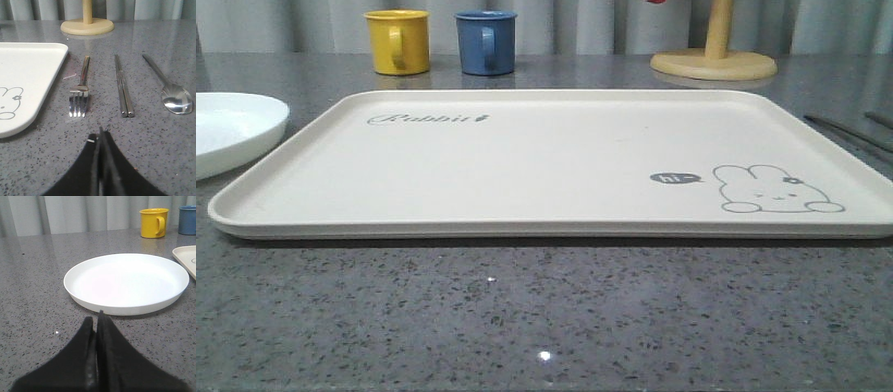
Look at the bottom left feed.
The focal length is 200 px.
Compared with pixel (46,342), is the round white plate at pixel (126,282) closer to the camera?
no
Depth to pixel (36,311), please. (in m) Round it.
0.27
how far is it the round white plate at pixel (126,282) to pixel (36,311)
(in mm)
146
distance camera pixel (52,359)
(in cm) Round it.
7
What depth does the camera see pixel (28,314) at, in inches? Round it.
11
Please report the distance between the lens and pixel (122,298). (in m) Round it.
0.28
